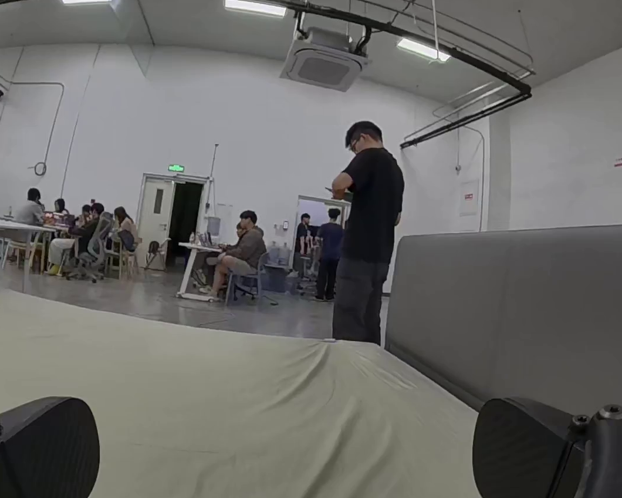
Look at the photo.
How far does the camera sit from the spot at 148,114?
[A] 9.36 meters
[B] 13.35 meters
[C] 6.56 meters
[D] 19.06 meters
[C] 6.56 meters
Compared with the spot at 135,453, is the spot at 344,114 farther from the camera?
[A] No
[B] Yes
[B] Yes
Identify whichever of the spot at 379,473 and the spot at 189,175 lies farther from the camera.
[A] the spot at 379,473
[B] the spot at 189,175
[B] the spot at 189,175
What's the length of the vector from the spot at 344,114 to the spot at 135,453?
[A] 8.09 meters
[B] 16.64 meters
[A] 8.09 meters
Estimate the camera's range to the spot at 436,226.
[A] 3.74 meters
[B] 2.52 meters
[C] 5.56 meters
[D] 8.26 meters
[D] 8.26 meters
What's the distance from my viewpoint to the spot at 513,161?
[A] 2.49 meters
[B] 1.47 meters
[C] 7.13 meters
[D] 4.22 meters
[C] 7.13 meters
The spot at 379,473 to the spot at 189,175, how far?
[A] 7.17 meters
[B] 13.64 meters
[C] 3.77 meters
[A] 7.17 meters
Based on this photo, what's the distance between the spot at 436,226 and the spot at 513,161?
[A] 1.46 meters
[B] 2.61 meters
[B] 2.61 meters
